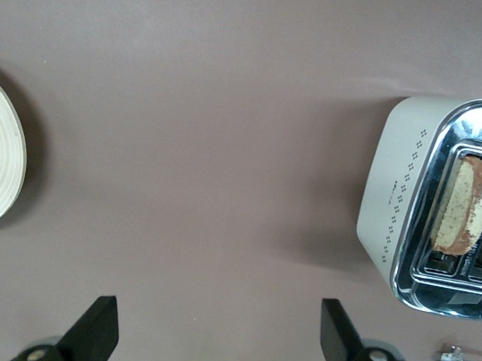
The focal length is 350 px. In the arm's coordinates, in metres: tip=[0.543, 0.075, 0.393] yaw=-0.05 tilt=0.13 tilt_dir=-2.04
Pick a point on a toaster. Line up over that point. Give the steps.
Toaster: pixel (428, 133)
Spot straight below the gripper: (249, 159)
Offset right in the image ≈ 0.201 m
Offset up in the image ≈ 0.056 m
Image right, in the arm's axes = (cos(yaw), sin(yaw)) = (cos(-0.05), sin(-0.05)) = (0.999, -0.050)
Image up, in the arm's axes = (-sin(yaw), cos(yaw)) = (0.050, 0.999)
Move = offset right × image right + offset up × image up = 0.201 × (0.999, -0.050) + 0.056 × (0.050, 0.999) = (0.204, 0.046) m
New position = tip + move = (0.543, 0.075) + (0.204, 0.046) = (0.747, 0.121) m
Distance to move = √(0.204² + 0.046²) = 0.209 m
Lined up already (within 0.02 m)? 0.209 ≥ 0.02, so no
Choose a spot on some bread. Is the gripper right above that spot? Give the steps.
Bread: pixel (467, 200)
Spot straight below the gripper: (249, 159)
Offset right in the image ≈ 0.223 m
Offset up in the image ≈ -0.005 m
Image right, in the arm's axes = (cos(yaw), sin(yaw)) = (cos(-0.05), sin(-0.05)) = (0.999, -0.050)
Image up, in the arm's axes = (-sin(yaw), cos(yaw)) = (0.050, 0.999)
Move = offset right × image right + offset up × image up = 0.223 × (0.999, -0.050) + (-0.005) × (0.050, 0.999) = (0.223, -0.016) m
New position = tip + move = (0.543, 0.075) + (0.223, -0.016) = (0.766, 0.059) m
Distance to move = √(0.223² + (-0.016)²) = 0.224 m
Lined up (within 0.02 m)? 0.224 ≥ 0.02, so no
